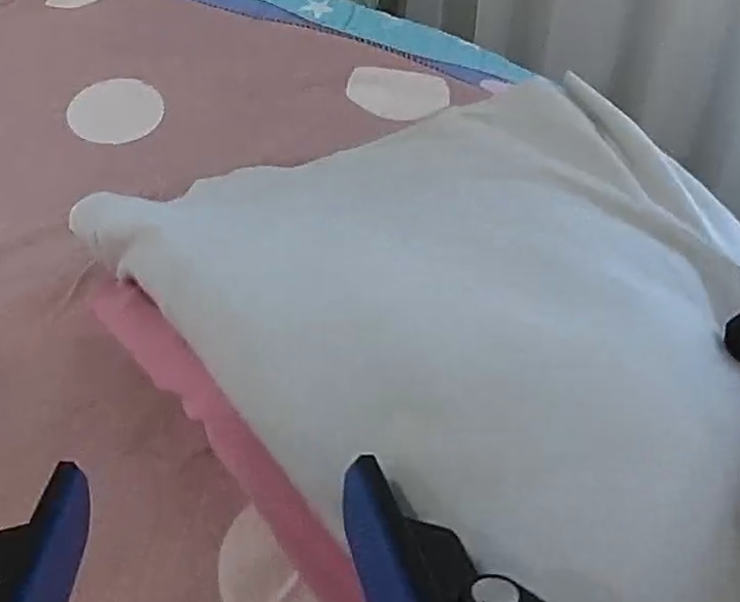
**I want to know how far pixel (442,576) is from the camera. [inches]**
3.4in

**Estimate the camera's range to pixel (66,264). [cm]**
26.6cm

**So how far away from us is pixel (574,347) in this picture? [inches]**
7.1in

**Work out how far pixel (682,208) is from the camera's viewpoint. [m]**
0.234m

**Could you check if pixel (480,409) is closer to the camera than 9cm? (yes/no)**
no

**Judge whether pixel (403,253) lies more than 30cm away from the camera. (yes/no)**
no

